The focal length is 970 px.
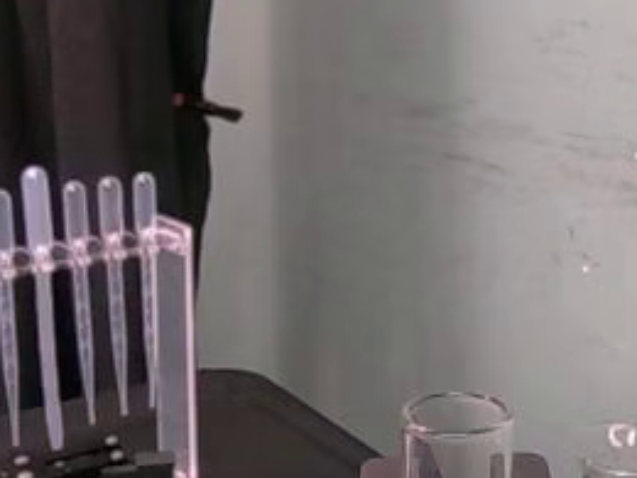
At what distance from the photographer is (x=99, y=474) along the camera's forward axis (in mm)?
476

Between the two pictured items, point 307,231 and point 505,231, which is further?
point 307,231

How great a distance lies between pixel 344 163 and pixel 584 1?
459 millimetres

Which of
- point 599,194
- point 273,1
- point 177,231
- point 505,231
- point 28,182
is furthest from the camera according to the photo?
point 273,1

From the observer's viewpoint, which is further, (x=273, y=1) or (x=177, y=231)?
(x=273, y=1)

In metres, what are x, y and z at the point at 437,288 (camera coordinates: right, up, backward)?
(0.139, -0.056, -1.123)

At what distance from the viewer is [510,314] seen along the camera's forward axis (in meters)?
1.024

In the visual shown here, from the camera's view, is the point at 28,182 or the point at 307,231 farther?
the point at 307,231

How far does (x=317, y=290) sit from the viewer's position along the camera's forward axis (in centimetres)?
135.6

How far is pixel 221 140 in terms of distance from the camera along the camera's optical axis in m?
1.548

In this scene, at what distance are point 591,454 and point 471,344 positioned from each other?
2.176ft

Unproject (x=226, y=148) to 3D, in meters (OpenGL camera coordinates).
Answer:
(-0.143, 0.145, -1.535)

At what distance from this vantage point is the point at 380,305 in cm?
122.9

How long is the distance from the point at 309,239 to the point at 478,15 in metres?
0.467

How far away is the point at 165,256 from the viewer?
66.6cm

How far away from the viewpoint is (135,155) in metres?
1.023

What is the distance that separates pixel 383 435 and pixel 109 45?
2.002 ft

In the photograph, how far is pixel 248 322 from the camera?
154.9 centimetres

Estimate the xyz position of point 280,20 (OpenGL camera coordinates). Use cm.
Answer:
(-5.3, 30.6, -134.0)

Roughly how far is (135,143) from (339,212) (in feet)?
1.138

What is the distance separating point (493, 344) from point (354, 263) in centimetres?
26.9

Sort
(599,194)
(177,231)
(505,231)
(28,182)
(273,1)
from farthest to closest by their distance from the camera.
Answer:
(273,1), (505,231), (599,194), (177,231), (28,182)

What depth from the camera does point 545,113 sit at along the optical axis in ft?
3.065
